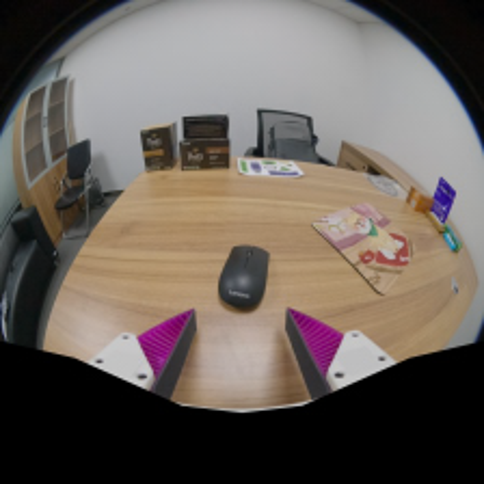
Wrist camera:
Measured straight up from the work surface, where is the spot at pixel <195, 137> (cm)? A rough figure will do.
Its height is 10 cm.
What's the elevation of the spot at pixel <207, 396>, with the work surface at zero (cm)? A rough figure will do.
It's 0 cm up.
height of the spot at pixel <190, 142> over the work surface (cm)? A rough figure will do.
It's 9 cm up.
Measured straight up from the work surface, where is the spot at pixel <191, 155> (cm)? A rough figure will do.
Its height is 5 cm.
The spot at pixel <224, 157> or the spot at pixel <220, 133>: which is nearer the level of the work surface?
It's the spot at pixel <224, 157>.
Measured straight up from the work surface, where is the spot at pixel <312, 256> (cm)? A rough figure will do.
Its height is 0 cm.
